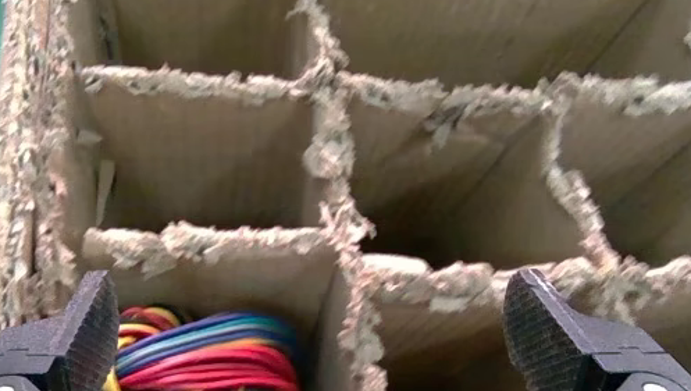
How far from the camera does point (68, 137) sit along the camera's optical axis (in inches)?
7.18

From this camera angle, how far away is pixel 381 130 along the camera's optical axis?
0.750ft

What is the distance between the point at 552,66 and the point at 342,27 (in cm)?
12.7

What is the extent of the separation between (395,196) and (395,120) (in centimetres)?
4.8

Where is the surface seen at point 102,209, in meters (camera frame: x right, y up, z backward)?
(-0.090, -0.005, -0.217)

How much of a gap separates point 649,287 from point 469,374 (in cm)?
7.4

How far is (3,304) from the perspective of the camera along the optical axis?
0.432ft

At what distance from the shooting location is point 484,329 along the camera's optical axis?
21.2 centimetres

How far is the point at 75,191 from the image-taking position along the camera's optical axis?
185 millimetres

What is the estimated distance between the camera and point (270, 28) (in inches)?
10.69

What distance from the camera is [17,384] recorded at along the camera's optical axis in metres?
0.09

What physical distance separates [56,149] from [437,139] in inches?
5.35

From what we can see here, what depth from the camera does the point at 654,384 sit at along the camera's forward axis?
105mm

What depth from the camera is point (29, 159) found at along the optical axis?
0.503 feet

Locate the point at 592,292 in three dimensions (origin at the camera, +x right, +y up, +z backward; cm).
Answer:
(7.9, -3.2, -20.4)

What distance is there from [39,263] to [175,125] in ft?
0.25

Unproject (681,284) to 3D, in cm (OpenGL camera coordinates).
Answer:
(11.0, -3.0, -21.3)

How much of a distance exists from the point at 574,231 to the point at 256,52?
0.508ft
